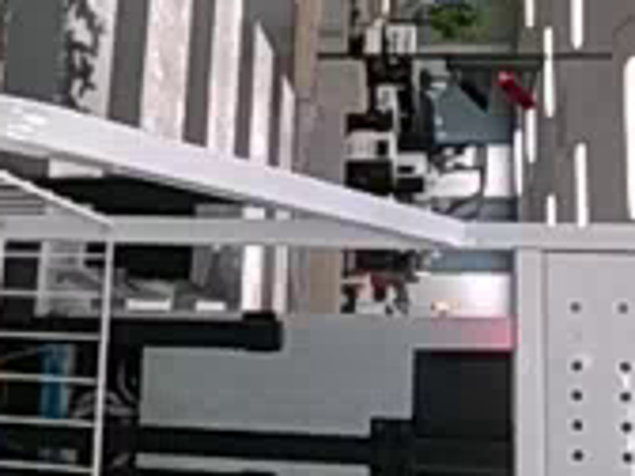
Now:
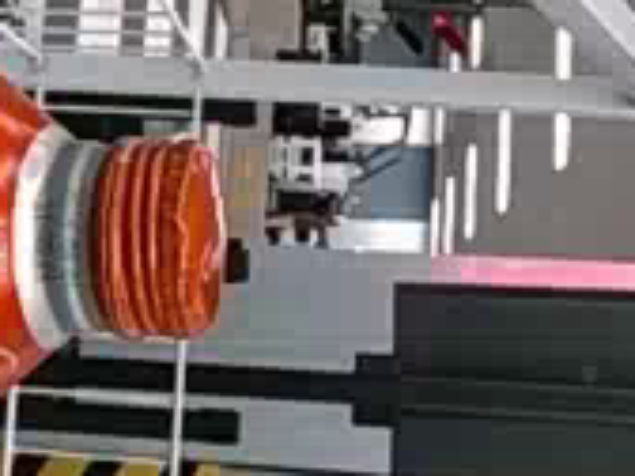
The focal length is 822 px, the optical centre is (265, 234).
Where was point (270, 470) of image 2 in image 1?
out of view
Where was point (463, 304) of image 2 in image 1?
[475, 368]
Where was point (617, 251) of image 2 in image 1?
out of view
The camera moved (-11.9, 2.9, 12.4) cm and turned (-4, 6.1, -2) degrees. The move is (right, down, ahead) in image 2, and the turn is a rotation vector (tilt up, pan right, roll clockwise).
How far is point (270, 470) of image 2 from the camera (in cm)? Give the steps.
Match in image 1: out of view, so can't triangulate
Depth: about 198.0 cm
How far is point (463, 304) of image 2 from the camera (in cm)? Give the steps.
Match in image 1: (475, 368)
Lens distortion: small
With the camera's turn undone = (475, 368) rotated by (4, -6.1, 2) degrees = (379, 313)
Shift in x = 379 - 463 = -84 px
Pixels from centre = 379 - 265 = 114 px
Depth = (focal length * move right - pixels from centre * move ahead) / shift = (822 * (-11.9) - 114 * 12.4) / (-84) = (-9781.8 - 1413.6) / (-84) = -11195.4 / (-84) = 133.3 cm
